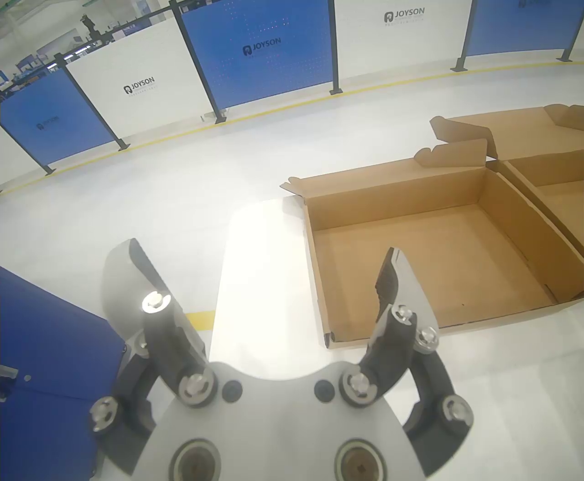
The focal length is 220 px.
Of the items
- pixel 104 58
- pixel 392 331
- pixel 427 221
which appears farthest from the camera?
pixel 104 58

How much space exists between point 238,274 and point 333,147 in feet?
6.042

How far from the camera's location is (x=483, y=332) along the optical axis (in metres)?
0.256

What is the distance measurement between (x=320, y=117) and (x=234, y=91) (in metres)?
1.163

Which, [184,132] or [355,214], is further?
[184,132]

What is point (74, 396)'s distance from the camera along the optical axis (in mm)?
755

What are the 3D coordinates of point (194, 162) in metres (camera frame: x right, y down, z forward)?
(-0.922, -0.810, 2.257)

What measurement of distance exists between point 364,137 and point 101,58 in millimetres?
2965

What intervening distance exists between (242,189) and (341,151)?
897mm

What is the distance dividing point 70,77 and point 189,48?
144.2cm

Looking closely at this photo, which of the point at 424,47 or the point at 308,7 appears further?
the point at 424,47

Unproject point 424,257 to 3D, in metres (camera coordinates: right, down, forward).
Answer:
(0.221, 0.027, 0.334)

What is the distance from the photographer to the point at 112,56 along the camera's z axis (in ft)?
7.213

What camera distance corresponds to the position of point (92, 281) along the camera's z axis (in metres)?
1.464

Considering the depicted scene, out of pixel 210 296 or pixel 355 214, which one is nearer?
pixel 355 214

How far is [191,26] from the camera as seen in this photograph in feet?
6.848

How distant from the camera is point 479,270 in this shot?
0.992 ft

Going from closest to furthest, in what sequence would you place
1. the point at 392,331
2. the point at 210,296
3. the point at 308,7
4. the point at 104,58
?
the point at 392,331
the point at 210,296
the point at 308,7
the point at 104,58

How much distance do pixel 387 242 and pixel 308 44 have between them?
286.9 cm

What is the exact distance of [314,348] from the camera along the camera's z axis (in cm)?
29.5

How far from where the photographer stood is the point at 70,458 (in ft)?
2.227

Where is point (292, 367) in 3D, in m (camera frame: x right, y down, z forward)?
(0.013, 0.168, 0.285)

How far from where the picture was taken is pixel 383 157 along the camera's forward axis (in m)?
1.699
